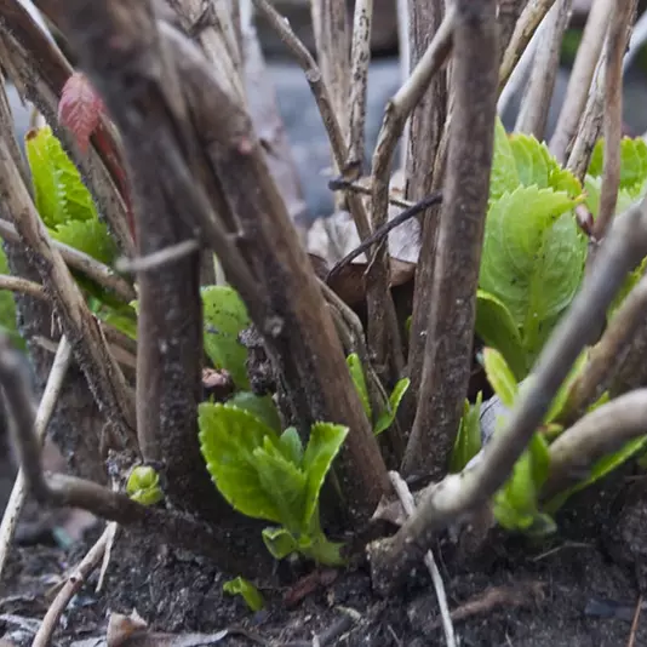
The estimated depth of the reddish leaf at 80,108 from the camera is 35.0 cm.
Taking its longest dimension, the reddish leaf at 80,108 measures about 2.1 cm.
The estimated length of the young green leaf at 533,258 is 4.7 cm.
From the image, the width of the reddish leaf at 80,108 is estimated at 1.2 cm.
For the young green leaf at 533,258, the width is 2.9 cm.
